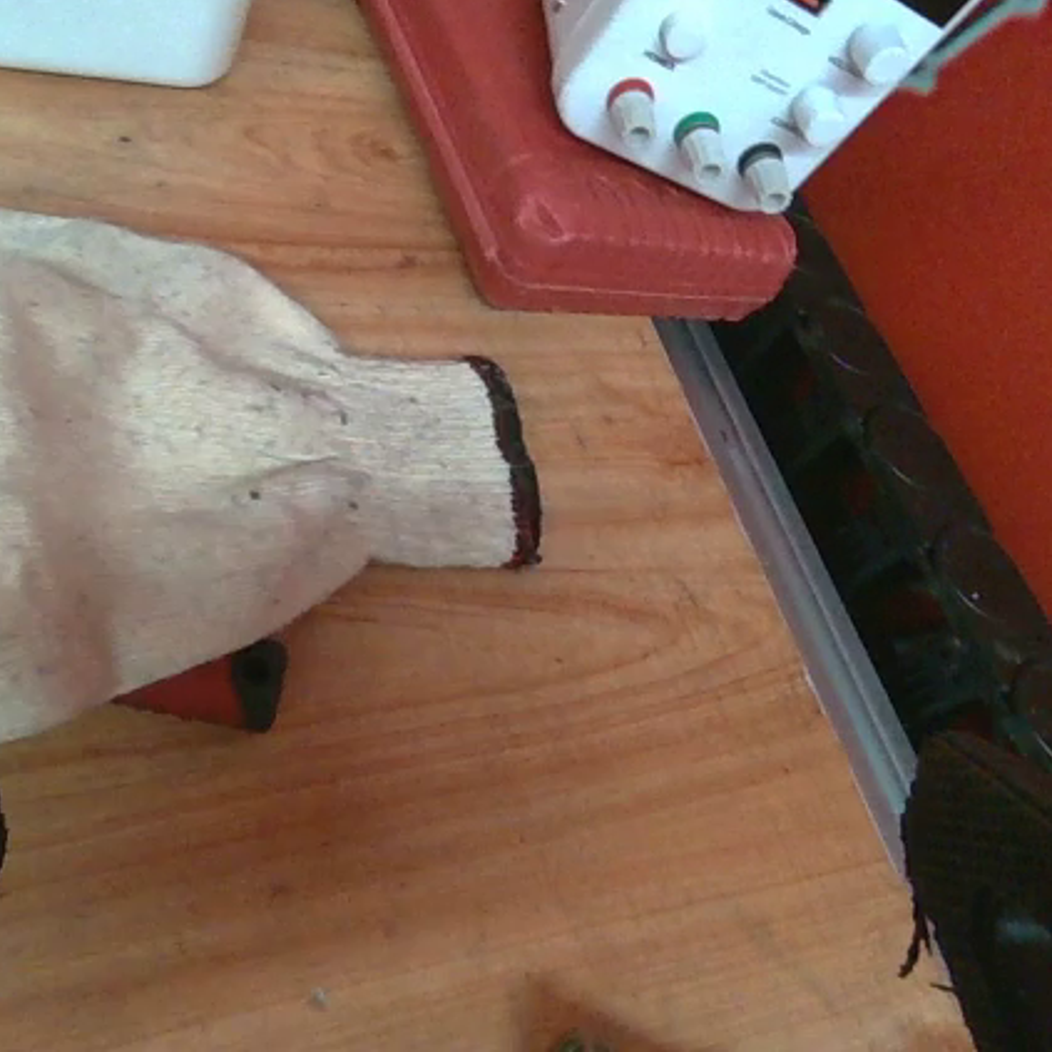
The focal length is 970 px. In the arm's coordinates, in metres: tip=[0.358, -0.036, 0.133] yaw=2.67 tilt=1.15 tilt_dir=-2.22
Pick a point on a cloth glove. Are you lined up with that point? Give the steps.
Cloth glove: pixel (70, 461)
Spot straight below the gripper: (233, 972)
Offset right in the picture ~ -0.051 m
Offset up in the picture ~ 0.087 m
Picture right, in the arm's axes = (cos(yaw), sin(yaw)) = (cos(2.67), sin(2.67)) = (-0.891, 0.454)
Picture up, in the arm's axes = (-sin(yaw), cos(yaw)) = (-0.454, -0.891)
Move = offset right * picture right + offset up * picture up = -0.051 * (-0.891, 0.454) + 0.087 * (-0.454, -0.891) = (0.006, -0.101) m
New position = tip + move = (0.358, -0.036) + (0.006, -0.101) = (0.364, -0.137) m
Distance to move = sqrt(0.006**2 + (-0.101)**2) = 0.101 m
Lined up (within 0.02 m)? 0.101 >= 0.02, so no
